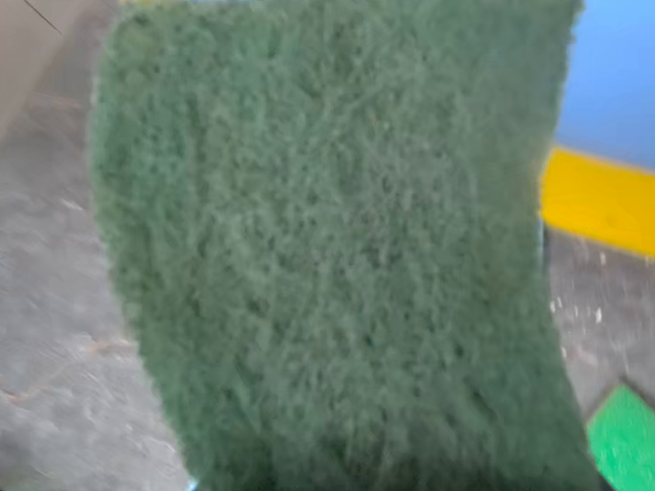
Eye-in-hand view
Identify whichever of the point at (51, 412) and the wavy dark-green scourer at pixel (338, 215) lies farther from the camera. point at (51, 412)
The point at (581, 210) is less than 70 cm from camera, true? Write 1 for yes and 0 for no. 1
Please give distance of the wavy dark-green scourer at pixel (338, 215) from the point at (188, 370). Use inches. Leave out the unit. 1.2
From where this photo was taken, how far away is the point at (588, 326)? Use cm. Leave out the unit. 36.2
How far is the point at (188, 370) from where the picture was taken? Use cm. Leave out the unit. 7.7
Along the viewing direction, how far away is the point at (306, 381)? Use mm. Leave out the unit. 74
